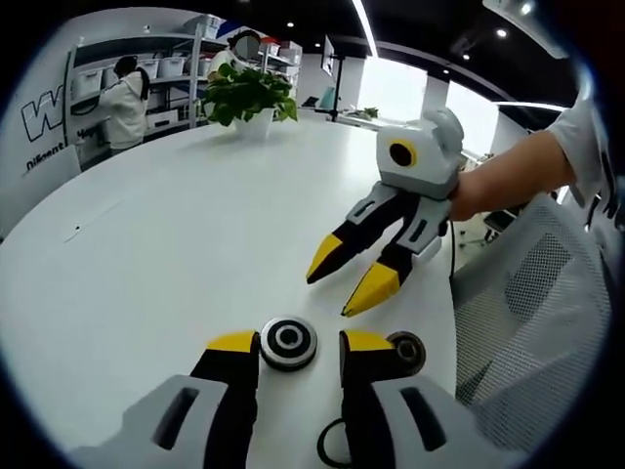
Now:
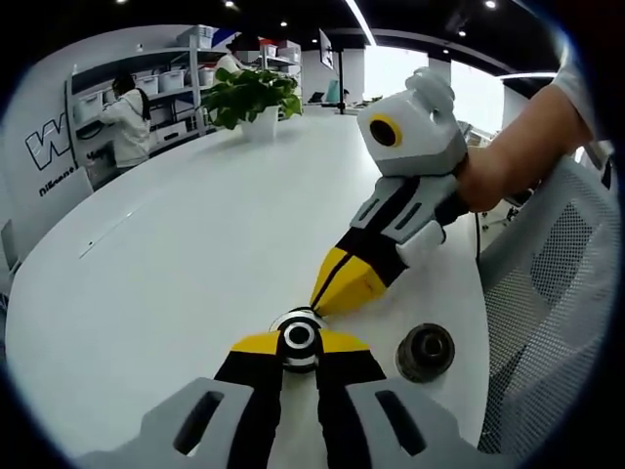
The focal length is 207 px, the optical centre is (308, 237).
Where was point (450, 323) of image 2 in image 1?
[422, 332]
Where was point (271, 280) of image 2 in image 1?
[262, 282]
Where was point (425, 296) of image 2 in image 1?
[401, 307]
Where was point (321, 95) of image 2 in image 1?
[316, 100]
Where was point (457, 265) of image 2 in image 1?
[432, 281]
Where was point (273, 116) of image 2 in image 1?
[268, 118]
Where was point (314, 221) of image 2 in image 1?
[303, 229]
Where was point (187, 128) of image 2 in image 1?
[179, 117]
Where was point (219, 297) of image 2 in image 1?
[211, 295]
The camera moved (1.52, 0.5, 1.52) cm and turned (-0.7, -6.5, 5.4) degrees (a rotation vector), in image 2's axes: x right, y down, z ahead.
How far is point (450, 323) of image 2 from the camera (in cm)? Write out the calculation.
Same point in image 1: (422, 332)
Lens distortion: too large to triangulate
Estimated depth ~ 13.6 cm
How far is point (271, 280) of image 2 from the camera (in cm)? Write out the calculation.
Same point in image 1: (262, 282)
Lens distortion: small
Corrected for the turn = (262, 282) rotated by (0.7, 6.5, -5.4) degrees = (290, 282)
Shift in x = 290 - 271 = 19 px
Pixels from centre = 290 - 308 = -18 px
Depth = (focal length * move right - pixels from centre * move ahead) / shift = (207 * 1.52 - (-18) * 1.52) / 19 = (314.64 - (-27.36)) / 19 = 342 / 19 = 18.0 cm
